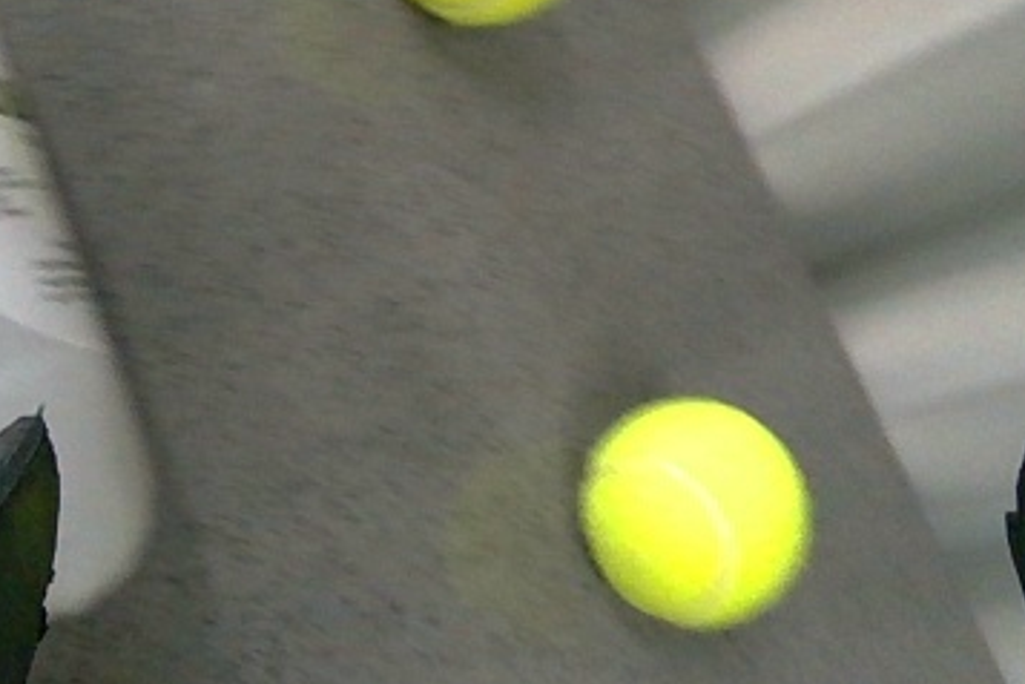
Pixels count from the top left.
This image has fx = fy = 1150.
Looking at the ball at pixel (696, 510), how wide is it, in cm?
7.0 cm
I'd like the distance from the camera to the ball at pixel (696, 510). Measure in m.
0.334 m
